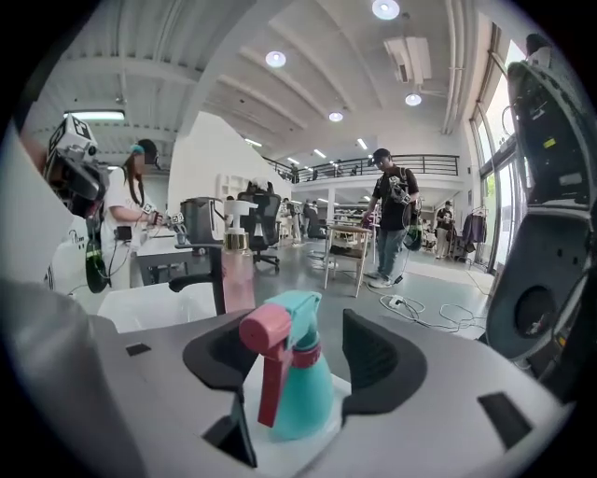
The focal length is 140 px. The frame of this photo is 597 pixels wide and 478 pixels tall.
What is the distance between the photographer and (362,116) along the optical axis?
4.99 metres

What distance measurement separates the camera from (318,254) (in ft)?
10.81

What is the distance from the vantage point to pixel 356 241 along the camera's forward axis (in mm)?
1770

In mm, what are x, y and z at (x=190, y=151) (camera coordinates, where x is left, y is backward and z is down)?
(2643, -2532, -2100)

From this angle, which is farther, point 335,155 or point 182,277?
point 335,155

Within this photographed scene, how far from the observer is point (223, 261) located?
0.21 m

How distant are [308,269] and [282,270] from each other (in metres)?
0.42

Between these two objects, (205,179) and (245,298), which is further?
(205,179)

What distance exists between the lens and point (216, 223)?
2.65 metres

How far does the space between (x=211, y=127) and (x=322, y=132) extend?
5.39 m

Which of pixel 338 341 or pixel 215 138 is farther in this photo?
pixel 215 138

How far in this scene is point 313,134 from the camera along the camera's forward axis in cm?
643.5

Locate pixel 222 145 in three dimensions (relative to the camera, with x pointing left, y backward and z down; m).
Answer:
(2.328, -3.385, -2.784)

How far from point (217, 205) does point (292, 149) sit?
6618 millimetres

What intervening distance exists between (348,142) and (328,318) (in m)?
7.30

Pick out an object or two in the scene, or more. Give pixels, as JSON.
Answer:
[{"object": "teal spray bottle", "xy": [300, 397]}]

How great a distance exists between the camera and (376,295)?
1.43 metres

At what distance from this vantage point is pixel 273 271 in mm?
2061
